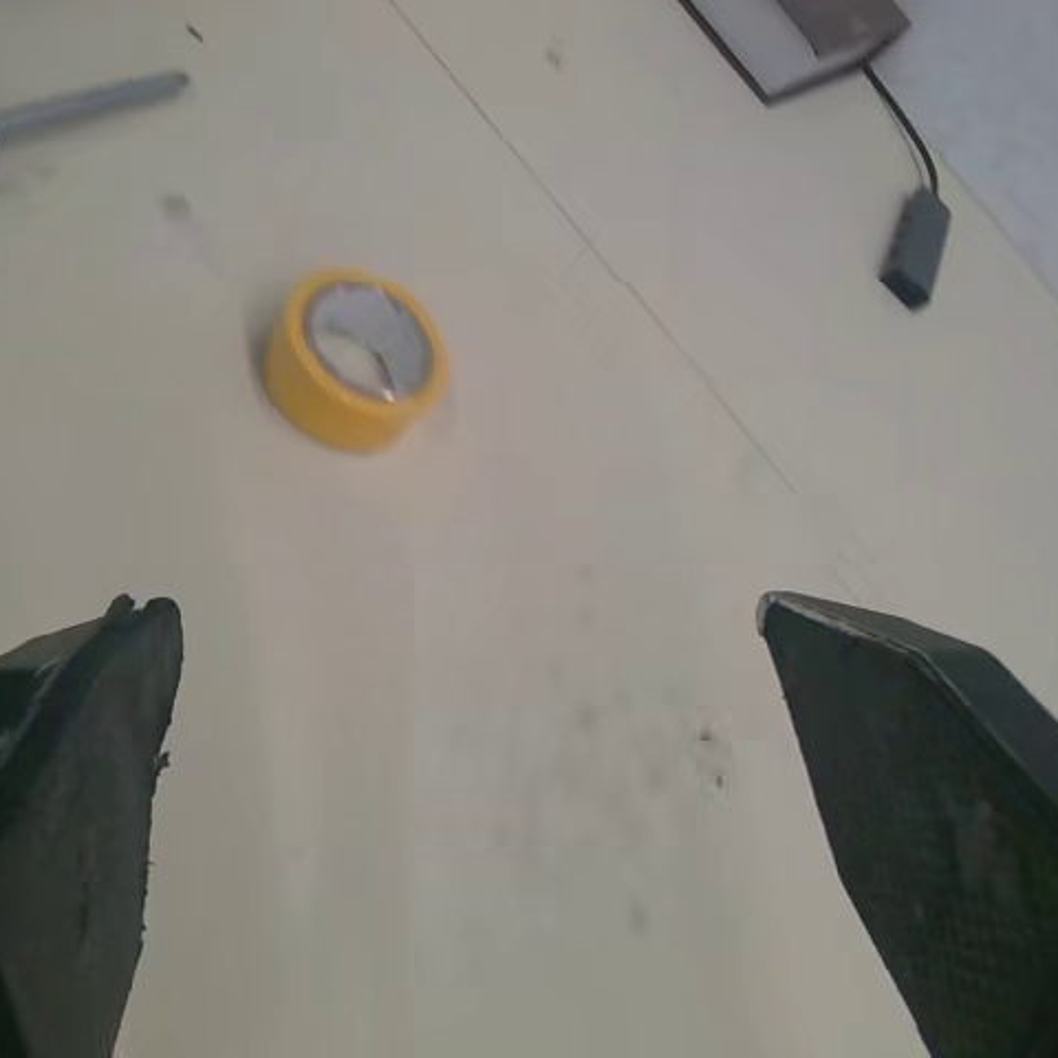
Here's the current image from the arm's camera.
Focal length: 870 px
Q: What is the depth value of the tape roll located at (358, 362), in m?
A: The camera is 0.228 m from the tape roll located at (358, 362).
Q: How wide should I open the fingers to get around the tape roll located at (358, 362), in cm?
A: About 4.3 cm across.
